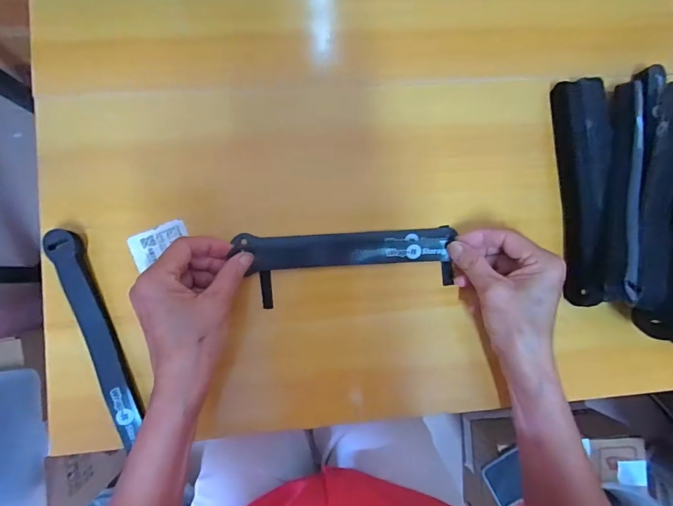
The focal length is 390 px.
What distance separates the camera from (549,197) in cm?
36.7

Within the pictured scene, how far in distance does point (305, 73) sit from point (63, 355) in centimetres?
32.6

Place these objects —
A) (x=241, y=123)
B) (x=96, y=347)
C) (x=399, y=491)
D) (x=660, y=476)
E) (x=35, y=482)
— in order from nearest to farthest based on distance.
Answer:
1. (x=96, y=347)
2. (x=241, y=123)
3. (x=399, y=491)
4. (x=35, y=482)
5. (x=660, y=476)

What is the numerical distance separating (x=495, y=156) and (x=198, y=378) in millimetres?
330

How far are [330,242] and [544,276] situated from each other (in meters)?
0.174

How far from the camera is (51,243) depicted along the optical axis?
1.020ft

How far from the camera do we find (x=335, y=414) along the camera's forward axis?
405mm

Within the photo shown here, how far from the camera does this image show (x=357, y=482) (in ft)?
1.296

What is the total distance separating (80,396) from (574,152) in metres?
0.492

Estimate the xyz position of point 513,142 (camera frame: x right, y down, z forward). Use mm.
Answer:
(174, -109, 379)

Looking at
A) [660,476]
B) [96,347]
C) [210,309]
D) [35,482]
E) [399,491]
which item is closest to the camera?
[210,309]

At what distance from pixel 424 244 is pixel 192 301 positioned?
19.6 centimetres

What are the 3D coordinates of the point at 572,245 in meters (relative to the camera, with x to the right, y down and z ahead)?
(0.214, -0.007, 0.350)

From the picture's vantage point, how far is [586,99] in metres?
0.347

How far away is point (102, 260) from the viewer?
0.330 m

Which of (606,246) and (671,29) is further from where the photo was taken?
(671,29)

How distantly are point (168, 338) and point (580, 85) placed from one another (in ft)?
1.320

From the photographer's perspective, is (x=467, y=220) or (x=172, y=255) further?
(x=467, y=220)

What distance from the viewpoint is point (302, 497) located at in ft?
1.215

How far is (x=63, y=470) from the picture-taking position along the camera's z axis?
1.850ft

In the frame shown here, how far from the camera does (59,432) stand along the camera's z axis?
0.322 meters

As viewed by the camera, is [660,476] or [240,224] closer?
[240,224]

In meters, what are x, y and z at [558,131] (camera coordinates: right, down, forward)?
(0.206, -0.113, 0.359)
